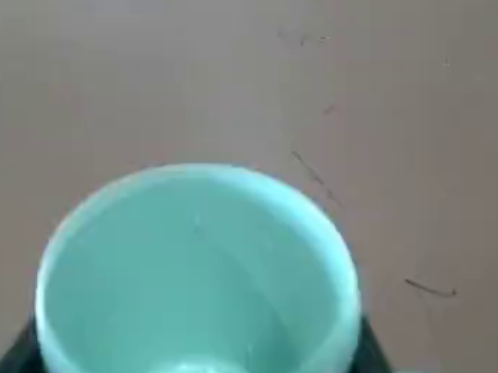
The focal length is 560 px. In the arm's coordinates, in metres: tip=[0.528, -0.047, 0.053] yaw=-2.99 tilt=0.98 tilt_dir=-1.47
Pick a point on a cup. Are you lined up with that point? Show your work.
Cup: pixel (199, 302)
Spot straight below the gripper: (201, 366)
Offset right in the picture: about -0.002 m
Offset up in the picture: about 0.007 m
Picture right, in the arm's axes = (cos(yaw), sin(yaw)) = (cos(-2.99), sin(-2.99)) = (-0.989, -0.151)
Picture up, in the arm's axes = (-sin(yaw), cos(yaw)) = (0.151, -0.989)
Move = offset right * picture right + offset up * picture up = -0.002 * (-0.989, -0.151) + 0.007 * (0.151, -0.989) = (0.003, -0.007) m
Goal = tip + move = (0.528, -0.047) + (0.003, -0.007) = (0.531, -0.054) m
Length of the move = sqrt(0.003^2 + (-0.007)^2) = 0.008 m
Lined up (within 0.02 m)? 0.008 < 0.02, so yes
